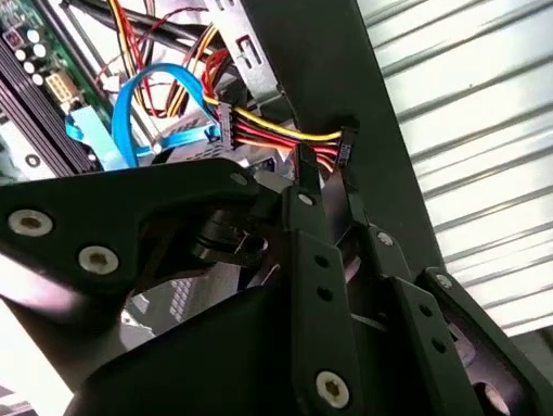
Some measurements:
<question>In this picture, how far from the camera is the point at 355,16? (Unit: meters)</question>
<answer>0.147 m</answer>
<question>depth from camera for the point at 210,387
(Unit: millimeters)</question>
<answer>65 mm</answer>
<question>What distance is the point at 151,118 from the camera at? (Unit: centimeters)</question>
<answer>34.2 cm</answer>
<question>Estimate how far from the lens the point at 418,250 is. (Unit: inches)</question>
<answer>7.8 in</answer>
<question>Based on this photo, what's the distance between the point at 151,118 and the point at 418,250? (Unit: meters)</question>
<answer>0.237 m</answer>
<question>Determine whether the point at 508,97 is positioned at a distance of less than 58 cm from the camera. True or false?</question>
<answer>True</answer>
